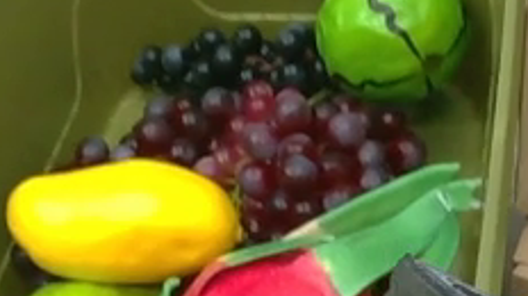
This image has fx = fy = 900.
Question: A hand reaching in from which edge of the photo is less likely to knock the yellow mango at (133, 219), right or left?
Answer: Right

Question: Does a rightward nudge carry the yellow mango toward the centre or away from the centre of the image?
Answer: Toward the centre

